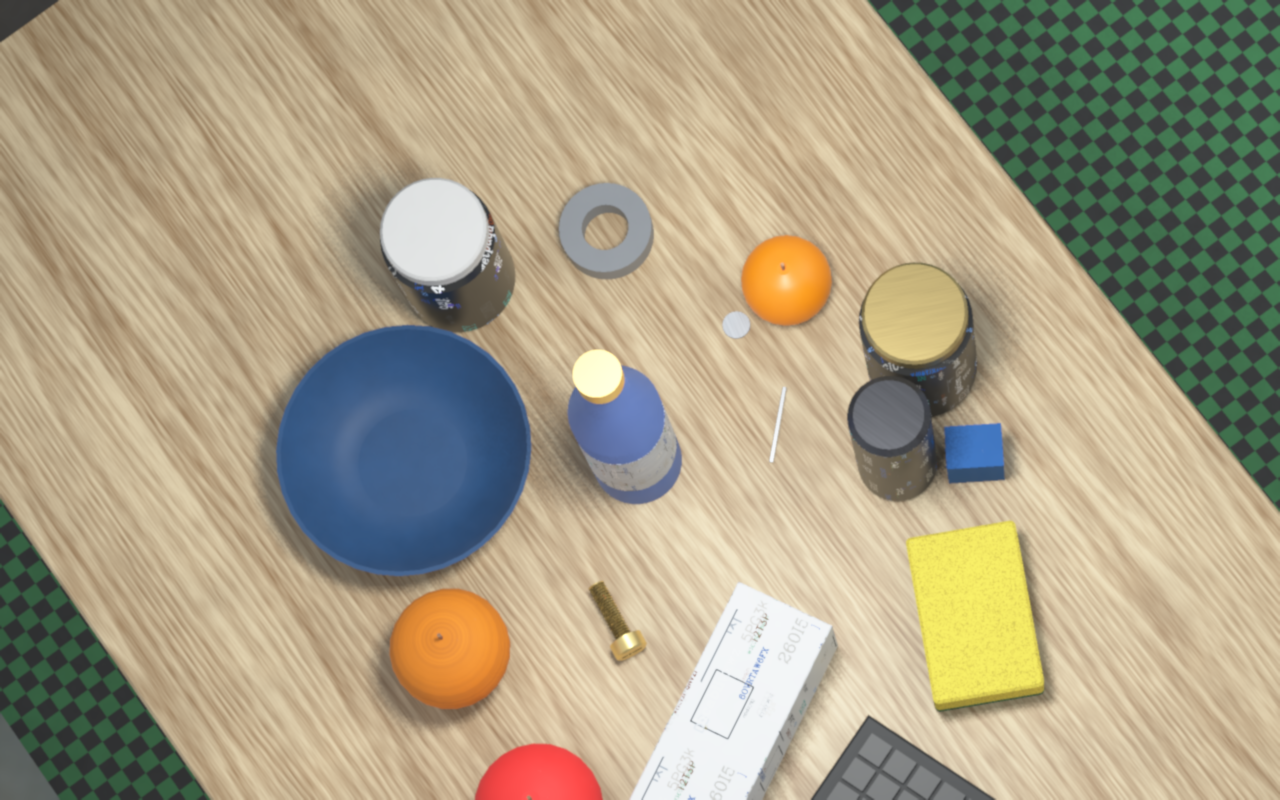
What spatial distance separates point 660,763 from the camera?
2519 millimetres

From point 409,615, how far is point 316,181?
33.4 cm

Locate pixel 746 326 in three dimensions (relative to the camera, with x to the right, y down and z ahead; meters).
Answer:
(0.072, -0.049, 2.654)

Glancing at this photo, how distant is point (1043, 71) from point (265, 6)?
2.726ft

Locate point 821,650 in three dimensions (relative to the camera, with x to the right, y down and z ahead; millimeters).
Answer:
(117, 161, 2533)

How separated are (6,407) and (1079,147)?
1028mm

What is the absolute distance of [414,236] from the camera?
2.566 m

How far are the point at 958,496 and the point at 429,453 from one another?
0.356 m

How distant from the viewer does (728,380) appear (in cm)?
264.8

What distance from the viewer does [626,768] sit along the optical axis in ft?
8.499

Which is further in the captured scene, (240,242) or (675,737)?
(240,242)

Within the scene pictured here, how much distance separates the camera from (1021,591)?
8.391ft

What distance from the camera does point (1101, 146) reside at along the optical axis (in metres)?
3.302

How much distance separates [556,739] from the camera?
260.0cm

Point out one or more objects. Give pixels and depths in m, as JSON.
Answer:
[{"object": "jar", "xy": [920, 333], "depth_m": 2.500}, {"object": "can", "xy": [893, 438], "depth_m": 2.488}]

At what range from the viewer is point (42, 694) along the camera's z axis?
3283 mm

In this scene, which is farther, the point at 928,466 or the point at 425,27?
the point at 425,27
